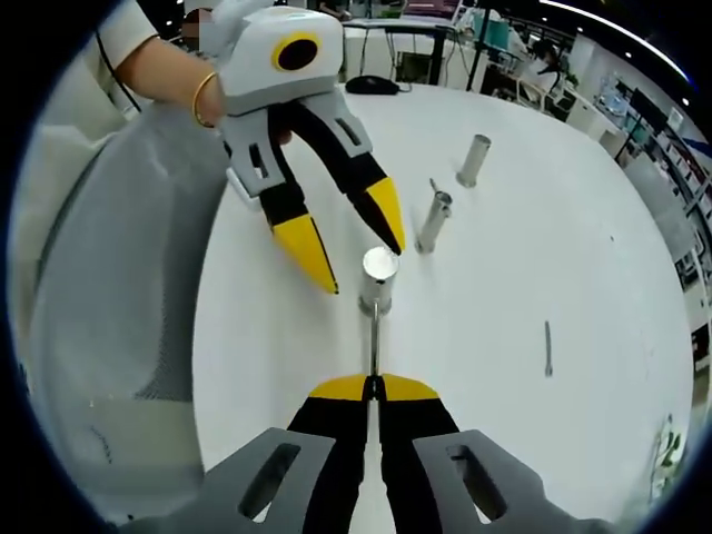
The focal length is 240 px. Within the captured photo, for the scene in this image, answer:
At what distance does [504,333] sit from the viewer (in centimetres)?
17.3

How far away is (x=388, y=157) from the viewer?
0.271 metres

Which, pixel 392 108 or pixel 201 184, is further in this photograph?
pixel 392 108

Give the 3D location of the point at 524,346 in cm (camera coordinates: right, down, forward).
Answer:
(13.8, 6.5, 16.7)

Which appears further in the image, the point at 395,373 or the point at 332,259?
the point at 332,259

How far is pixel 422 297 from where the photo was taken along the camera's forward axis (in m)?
0.187

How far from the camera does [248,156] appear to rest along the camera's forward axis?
0.359ft

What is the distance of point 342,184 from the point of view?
0.147 meters

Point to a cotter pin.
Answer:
[375, 335]

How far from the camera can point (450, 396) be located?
5.94 inches

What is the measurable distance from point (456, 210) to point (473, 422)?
202 mm

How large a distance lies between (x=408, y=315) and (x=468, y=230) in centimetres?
11.0

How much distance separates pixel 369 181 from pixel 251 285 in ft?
0.433

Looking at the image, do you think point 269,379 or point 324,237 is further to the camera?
point 324,237

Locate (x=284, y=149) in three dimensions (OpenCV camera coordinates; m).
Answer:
(-0.114, -0.169, 0.281)

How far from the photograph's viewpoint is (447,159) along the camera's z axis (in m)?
0.276

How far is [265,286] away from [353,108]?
1.132 ft

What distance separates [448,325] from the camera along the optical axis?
0.176m
